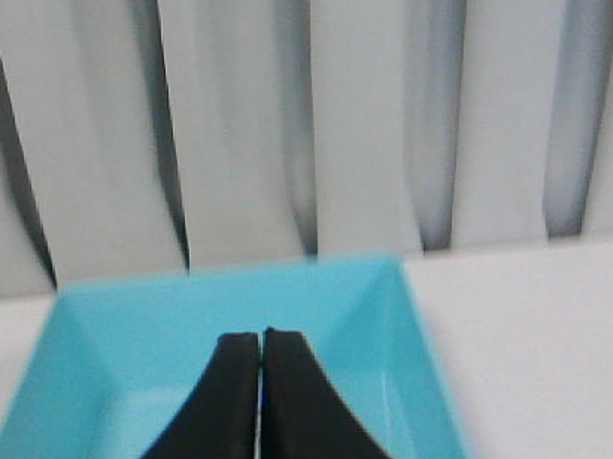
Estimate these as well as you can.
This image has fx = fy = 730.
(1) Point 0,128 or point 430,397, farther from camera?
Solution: point 0,128
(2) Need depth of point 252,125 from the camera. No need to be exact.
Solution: 610mm
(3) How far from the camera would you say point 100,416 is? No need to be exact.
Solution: 532mm
